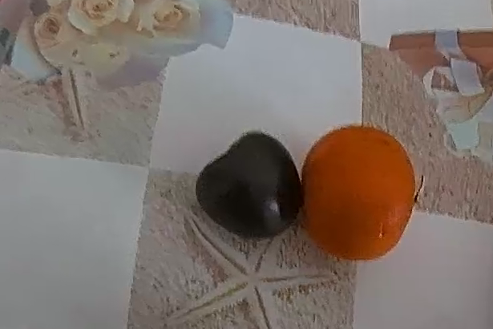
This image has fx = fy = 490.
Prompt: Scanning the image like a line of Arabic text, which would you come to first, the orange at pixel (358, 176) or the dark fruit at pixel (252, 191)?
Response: The orange.

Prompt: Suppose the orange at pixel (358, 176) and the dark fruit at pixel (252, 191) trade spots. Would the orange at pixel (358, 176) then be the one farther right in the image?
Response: No.

